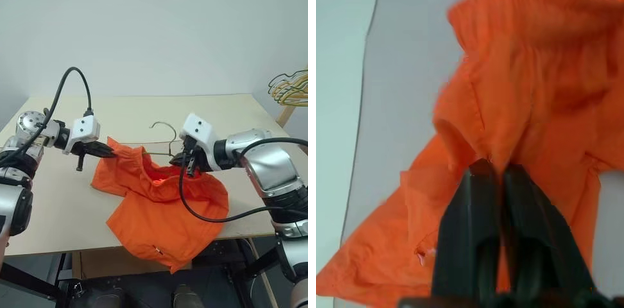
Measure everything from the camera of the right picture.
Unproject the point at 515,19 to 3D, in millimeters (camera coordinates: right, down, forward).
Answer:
(18, -52, 97)

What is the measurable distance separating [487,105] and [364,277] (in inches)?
7.36

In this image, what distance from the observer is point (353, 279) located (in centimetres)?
20.0

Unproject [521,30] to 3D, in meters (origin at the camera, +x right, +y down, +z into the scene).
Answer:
(0.020, -0.048, 0.098)

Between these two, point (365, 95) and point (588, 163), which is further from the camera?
point (365, 95)

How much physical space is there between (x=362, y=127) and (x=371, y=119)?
19 millimetres

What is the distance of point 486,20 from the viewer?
9.9cm

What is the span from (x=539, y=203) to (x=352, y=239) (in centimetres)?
19.3

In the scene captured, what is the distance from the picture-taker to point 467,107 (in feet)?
0.298

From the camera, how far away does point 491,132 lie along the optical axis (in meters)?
0.088

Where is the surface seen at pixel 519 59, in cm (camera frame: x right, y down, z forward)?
(1.8, -3.5, 9.4)

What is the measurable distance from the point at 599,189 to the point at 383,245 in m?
0.171

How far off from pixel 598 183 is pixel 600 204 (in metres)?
0.020

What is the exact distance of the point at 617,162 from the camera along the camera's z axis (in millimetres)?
175

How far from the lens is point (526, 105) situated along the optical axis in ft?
0.293

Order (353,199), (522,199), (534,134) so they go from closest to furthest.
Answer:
(522,199) → (534,134) → (353,199)

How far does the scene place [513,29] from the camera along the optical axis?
9.7 centimetres

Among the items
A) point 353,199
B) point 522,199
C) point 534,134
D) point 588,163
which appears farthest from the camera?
point 353,199

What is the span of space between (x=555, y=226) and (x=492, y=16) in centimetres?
8.0

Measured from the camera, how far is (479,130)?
9.0cm

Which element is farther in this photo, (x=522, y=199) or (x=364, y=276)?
(x=364, y=276)

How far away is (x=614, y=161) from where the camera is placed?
0.176 m

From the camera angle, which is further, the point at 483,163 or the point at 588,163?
the point at 588,163
